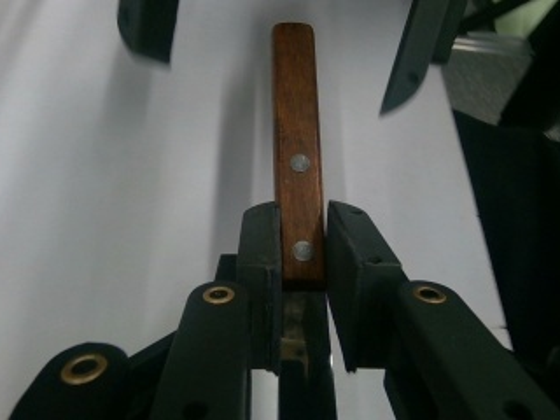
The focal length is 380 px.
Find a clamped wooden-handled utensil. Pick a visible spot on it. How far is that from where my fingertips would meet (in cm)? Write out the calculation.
Where the fingertips would meet: at (300, 235), depth ≈ 11.4 cm
Clamped wooden-handled utensil: at (298, 149), depth ≈ 10.9 cm
Forward = object depth - fingertip depth = 10.9 - 11.4 = -0.5 cm
Right of the fingertips ≈ -0.1 cm
Down from the fingertips ≈ -2.5 cm
Straight-line distance = sqrt(forward^2 + right^2 + down^2) = sqrt((-0.5)^2 + (-0.1)^2 + (-2.5)^2) = 2.6 cm
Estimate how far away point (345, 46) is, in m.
0.224
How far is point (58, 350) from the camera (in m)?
0.139
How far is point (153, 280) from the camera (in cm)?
15.4
